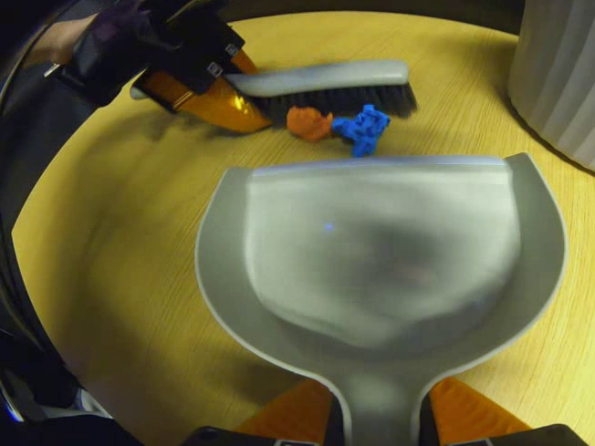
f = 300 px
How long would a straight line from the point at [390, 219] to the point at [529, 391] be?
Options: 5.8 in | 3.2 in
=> 5.8 in
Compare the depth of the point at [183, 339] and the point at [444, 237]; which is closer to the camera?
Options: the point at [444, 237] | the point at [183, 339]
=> the point at [444, 237]
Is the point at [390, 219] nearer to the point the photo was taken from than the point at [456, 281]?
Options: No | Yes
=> No
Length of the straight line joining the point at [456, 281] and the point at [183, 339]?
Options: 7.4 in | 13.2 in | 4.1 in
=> 7.4 in
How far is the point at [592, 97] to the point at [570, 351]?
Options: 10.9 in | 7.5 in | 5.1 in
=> 7.5 in
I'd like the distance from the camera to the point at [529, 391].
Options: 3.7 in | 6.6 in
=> 3.7 in
